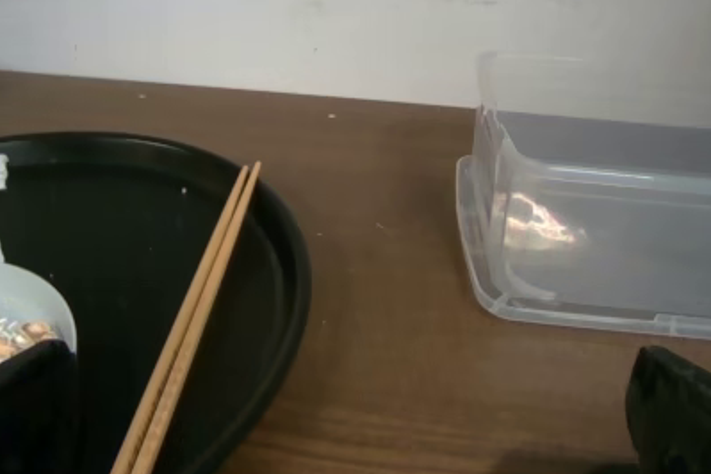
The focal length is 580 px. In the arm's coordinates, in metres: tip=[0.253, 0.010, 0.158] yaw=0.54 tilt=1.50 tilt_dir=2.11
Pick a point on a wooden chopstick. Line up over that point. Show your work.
Wooden chopstick: at (143, 426)
Where the gripper would land: below the image
Gap right in the image ≈ -0.086 m
Gap up in the image ≈ 0.103 m
Image right, in the arm's axes = (cos(yaw), sin(yaw)) = (cos(0.54), sin(0.54)) = (0.858, 0.514)
Image up, in the arm's axes = (-sin(yaw), cos(yaw)) = (-0.514, 0.858)
Move = gap right × image right + gap up × image up = -0.086 × (0.858, 0.514) + 0.103 × (-0.514, 0.858) = (-0.127, 0.044) m
Goal = tip + move = (0.253, 0.010) + (-0.127, 0.044) = (0.126, 0.054) m
Length of the move = √((-0.127)² + 0.044²) = 0.134 m
Lined up before the move (within 0.02 m)? 0.134 ≥ 0.02, so no
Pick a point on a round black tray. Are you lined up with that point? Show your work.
Round black tray: at (102, 214)
Where the gripper would land: below the image
Gap right in the image ≈ -0.172 m
Gap up in the image ≈ 0.278 m
Image right, in the arm's axes = (cos(yaw), sin(yaw)) = (cos(0.54), sin(0.54)) = (0.858, 0.514)
Image up, in the arm's axes = (-sin(yaw), cos(yaw)) = (-0.514, 0.858)
Move = gap right × image right + gap up × image up = -0.172 × (0.858, 0.514) + 0.278 × (-0.514, 0.858) = (-0.290, 0.150) m
Goal = tip + move = (0.253, 0.010) + (-0.290, 0.150) = (-0.037, 0.160) m
Length of the move = √((-0.290)² + 0.150²) = 0.326 m
Lined up (within 0.02 m)? 0.326 ≥ 0.02, so no
